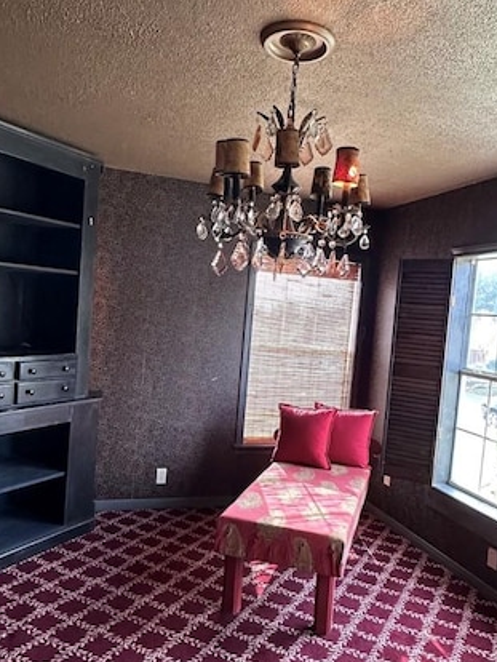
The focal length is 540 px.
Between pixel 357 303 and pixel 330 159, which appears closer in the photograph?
pixel 330 159

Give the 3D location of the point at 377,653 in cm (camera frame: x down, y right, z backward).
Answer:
(158, 64, -261)

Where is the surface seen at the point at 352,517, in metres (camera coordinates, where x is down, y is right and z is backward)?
(1.04, 0.58, -2.97)

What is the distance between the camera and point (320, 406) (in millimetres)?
4383

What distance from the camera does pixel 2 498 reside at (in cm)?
384

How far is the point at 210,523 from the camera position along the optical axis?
4.13 meters

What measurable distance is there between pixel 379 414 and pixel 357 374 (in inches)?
18.9

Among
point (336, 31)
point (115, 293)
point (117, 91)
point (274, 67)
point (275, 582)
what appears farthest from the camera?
point (115, 293)

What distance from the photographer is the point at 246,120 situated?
9.09ft

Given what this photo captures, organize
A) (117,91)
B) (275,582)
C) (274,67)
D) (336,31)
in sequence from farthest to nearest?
(275,582) > (117,91) > (274,67) > (336,31)

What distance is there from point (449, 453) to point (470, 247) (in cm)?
146

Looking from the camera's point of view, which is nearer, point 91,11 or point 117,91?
point 91,11

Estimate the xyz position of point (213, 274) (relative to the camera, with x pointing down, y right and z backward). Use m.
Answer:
(-0.44, -0.27, -4.30)

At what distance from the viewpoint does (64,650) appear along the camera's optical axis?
247cm

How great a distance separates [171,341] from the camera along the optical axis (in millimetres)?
4306

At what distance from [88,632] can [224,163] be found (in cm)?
226

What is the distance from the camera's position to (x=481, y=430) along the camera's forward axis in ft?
11.9

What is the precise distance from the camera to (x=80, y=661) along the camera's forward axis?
2.40 m

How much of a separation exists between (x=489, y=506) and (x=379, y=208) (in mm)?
2577

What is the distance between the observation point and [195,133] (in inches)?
120

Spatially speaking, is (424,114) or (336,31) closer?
(336,31)

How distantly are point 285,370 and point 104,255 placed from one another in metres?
1.73

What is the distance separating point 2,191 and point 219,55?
2.17 metres
